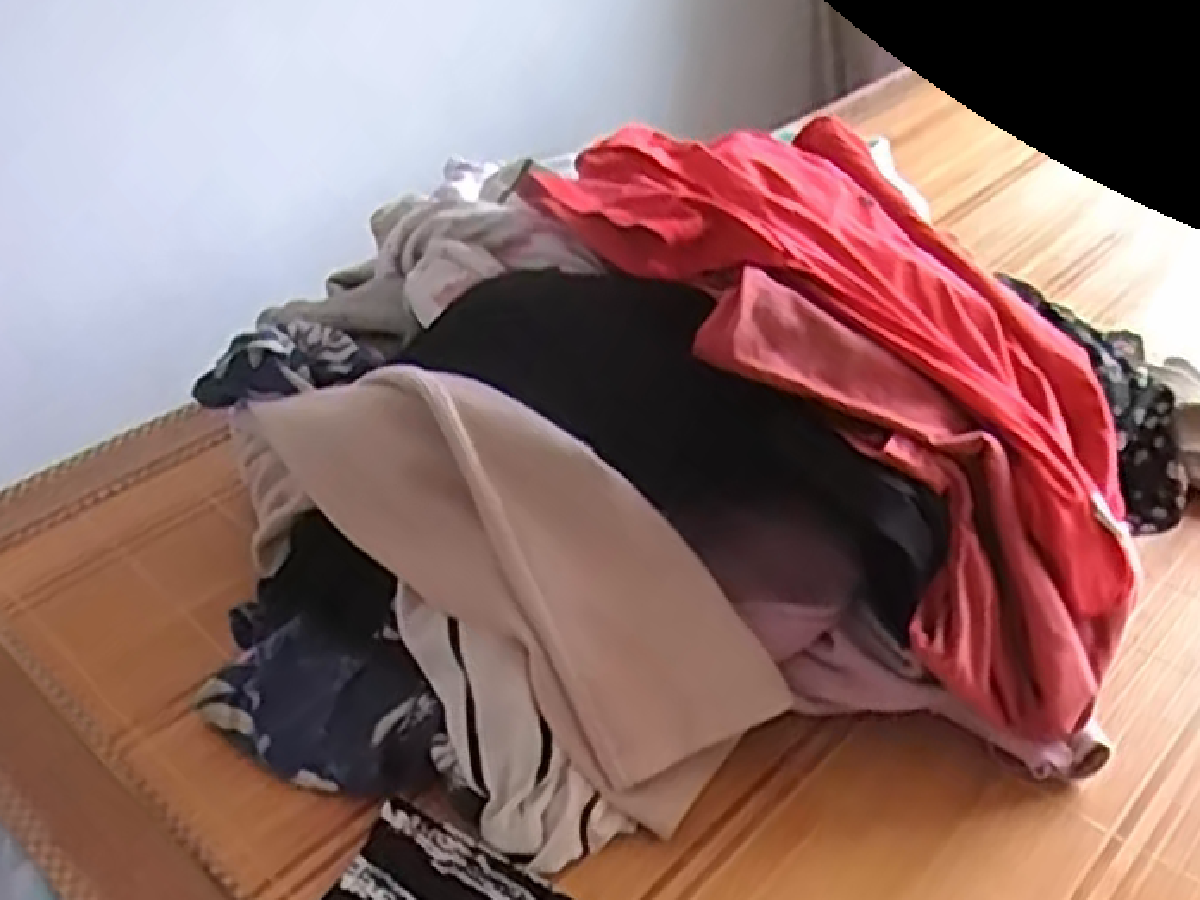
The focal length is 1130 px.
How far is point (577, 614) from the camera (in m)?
0.554
